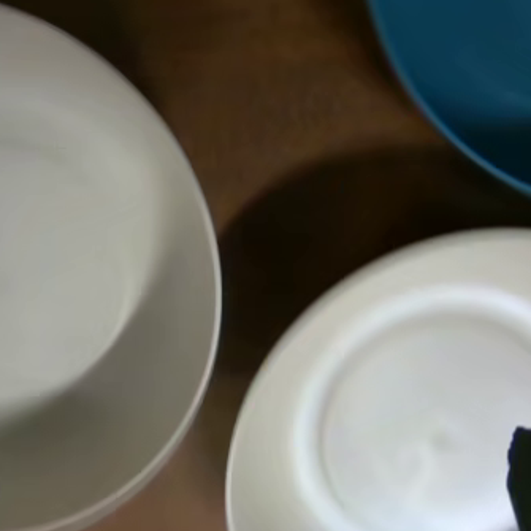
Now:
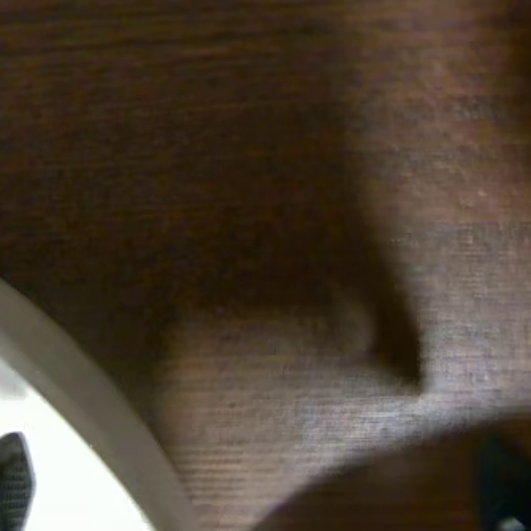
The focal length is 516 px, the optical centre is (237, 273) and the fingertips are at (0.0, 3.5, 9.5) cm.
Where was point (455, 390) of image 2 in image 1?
[308, 146]
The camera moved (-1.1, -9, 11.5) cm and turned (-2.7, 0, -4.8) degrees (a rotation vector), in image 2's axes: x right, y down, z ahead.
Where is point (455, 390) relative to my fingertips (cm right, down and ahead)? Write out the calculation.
In image 1: (308, 146)
Lens distortion: small
Corrected for the turn = (308, 146) rotated by (2.7, 0, 4.8) degrees = (320, 126)
Parallax in y = 126 - 390 = -264 px
Pixels from centre = 126 - 273 = -147 px
Depth = (focal length × move down - pixels from centre × move ahead) / parallax = (516 × (-9) - (-147) × 11.5) / (-264) = (-4644 - (-1690.5)) / (-264) = -2953.5 / (-264) = 11.2 cm
Right of the camera = (x - centre x) × depth / focal length = (455 - 237) × 11.2 / 516 = 4.7 cm
Down from the camera = (y - centre y) × depth / focal length = (390 - 273) × 11.2 / 516 = 2.5 cm
From the fingertips = (right, down, depth) - fingertips = (4.7, 2.5, 11.2) - (0.0, 3.5, 9.5) = (4.7, -1.0, 1.7) cm
Would closing now pinch that exact spot? no
